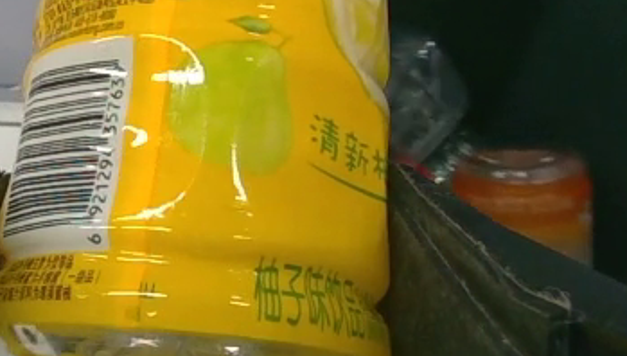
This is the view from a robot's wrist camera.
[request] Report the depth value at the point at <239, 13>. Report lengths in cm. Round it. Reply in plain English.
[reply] Relative to the camera, the point at <239, 13> sits at a depth of 11 cm.
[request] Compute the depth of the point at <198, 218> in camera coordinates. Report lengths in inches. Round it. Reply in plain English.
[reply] The point at <198, 218> has a depth from the camera of 4 in.
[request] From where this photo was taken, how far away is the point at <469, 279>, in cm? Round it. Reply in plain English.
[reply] The camera is separated from the point at <469, 279> by 10 cm.
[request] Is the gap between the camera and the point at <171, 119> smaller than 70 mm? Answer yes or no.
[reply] No.
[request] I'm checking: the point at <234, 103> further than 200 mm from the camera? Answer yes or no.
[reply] No.
